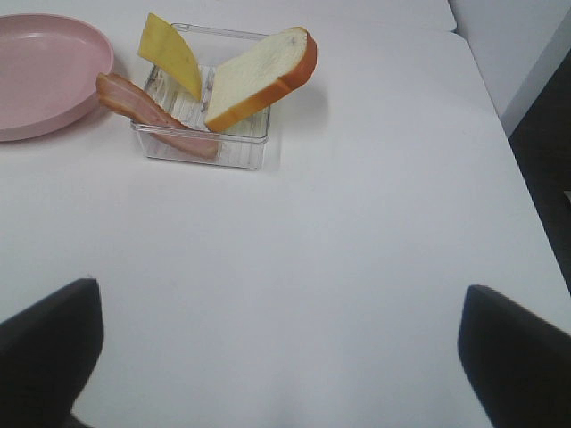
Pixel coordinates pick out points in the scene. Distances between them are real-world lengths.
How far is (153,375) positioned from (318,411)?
12.1cm

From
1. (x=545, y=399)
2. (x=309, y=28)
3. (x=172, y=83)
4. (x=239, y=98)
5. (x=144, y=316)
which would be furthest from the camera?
(x=309, y=28)

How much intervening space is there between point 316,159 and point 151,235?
0.187 metres

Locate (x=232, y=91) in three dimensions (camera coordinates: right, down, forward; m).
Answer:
(-0.055, -0.112, 0.467)

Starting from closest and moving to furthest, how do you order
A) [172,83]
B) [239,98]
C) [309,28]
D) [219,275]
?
[219,275], [239,98], [172,83], [309,28]

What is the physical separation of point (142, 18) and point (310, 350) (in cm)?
50.6

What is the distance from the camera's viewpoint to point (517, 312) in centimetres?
10.2

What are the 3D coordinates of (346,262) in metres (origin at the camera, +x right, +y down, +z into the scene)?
(0.055, 0.058, 0.398)

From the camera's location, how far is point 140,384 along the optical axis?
321mm

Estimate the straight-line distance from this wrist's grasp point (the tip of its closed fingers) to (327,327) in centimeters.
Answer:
25.1

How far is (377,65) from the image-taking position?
1.949 ft

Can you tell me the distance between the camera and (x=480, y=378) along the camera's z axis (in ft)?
0.367

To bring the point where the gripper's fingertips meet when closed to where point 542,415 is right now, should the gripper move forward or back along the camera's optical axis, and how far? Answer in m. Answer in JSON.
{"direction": "back", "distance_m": 0.031}

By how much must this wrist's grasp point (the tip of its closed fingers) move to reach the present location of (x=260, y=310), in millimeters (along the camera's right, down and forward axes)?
(-21, 60, 243)

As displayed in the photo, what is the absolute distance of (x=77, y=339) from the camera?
105 mm

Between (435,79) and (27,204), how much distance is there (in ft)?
1.610

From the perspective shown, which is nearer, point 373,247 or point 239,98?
point 373,247

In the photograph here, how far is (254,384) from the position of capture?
12.85 inches

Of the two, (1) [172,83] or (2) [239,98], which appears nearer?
(2) [239,98]

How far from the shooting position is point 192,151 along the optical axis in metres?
0.441

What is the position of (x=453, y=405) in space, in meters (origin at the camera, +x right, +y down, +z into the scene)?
(0.123, 0.151, 0.328)

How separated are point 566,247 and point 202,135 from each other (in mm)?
408

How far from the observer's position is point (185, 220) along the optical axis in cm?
41.3

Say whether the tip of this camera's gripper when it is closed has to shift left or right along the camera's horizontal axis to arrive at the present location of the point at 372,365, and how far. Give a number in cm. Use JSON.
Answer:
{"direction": "right", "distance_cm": 6.6}

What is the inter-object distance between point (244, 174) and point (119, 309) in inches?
6.90

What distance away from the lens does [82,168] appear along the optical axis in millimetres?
443

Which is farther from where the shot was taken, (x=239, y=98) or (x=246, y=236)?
(x=239, y=98)
